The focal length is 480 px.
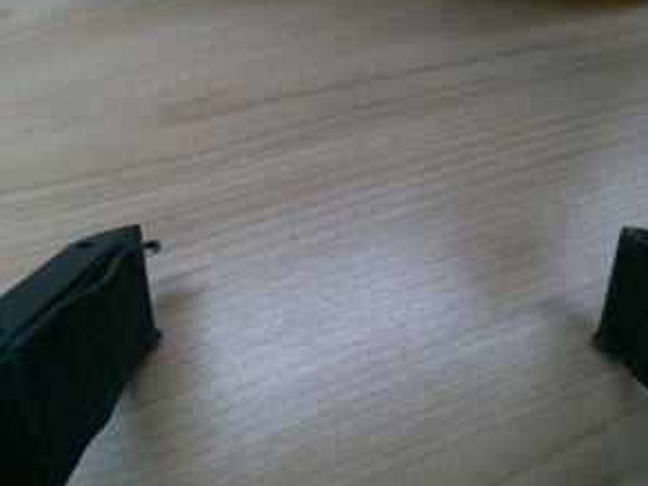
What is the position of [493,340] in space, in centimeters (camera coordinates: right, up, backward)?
(3.4, -1.9, -9.6)

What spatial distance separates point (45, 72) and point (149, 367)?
0.087 meters

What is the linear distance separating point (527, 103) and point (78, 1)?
0.128 meters

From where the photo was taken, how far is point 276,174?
0.113 metres

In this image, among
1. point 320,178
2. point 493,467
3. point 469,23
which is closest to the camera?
point 493,467

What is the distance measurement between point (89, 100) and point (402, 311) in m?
0.094

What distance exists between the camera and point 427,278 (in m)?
0.101

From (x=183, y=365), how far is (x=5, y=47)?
10.4 cm

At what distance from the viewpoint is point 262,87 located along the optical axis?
0.124 m

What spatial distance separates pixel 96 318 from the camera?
7.1 centimetres

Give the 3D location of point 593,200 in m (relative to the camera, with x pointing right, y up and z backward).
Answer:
(0.061, 0.010, -0.108)

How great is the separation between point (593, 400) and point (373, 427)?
4.2 centimetres

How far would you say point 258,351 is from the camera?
0.314ft

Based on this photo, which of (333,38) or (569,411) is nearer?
(569,411)

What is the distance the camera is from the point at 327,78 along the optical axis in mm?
125

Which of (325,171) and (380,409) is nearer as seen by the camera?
(380,409)

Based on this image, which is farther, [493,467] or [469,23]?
[469,23]

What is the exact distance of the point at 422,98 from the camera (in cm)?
12.1

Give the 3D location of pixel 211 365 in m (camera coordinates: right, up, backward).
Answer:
(-0.022, -0.024, -0.095)

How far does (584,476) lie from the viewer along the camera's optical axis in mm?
85

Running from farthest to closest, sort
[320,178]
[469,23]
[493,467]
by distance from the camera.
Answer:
1. [469,23]
2. [320,178]
3. [493,467]

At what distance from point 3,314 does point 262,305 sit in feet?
0.157

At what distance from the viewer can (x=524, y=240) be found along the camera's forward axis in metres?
0.104
